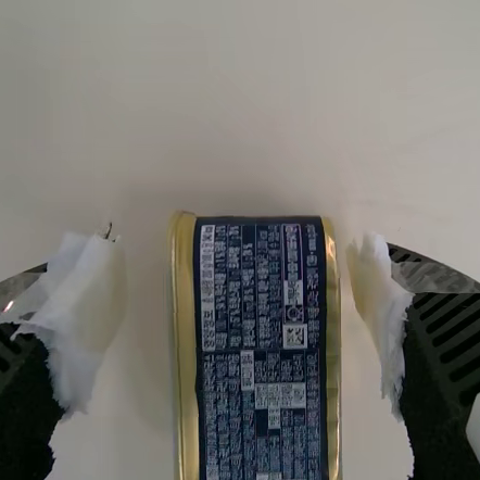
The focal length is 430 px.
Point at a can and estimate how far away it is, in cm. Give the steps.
Location: (254, 287)
Opposite edges: (173, 364), (340, 360)
Size in the image = √((340 − 173)² + (364 − 360)²) = 167 px
Actual size ≈ 5.1 cm
Depth = focal length × actual size / size in the image = 430 × 5.1 / 167 = 13.1 cm
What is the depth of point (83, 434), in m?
0.19
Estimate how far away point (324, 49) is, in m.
0.18
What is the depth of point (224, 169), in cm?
18.2
